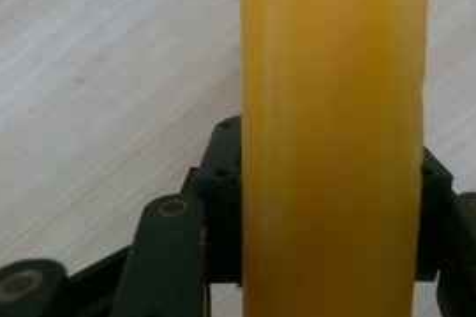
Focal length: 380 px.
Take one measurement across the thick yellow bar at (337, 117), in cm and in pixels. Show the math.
Physical size: about 3.1 cm
Endpoints: (244, 117), (420, 117)
Size in pixels = 420 - 244 = 176 px
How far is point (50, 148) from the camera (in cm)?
14.9
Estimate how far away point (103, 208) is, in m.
0.15
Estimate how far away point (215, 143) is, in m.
0.10
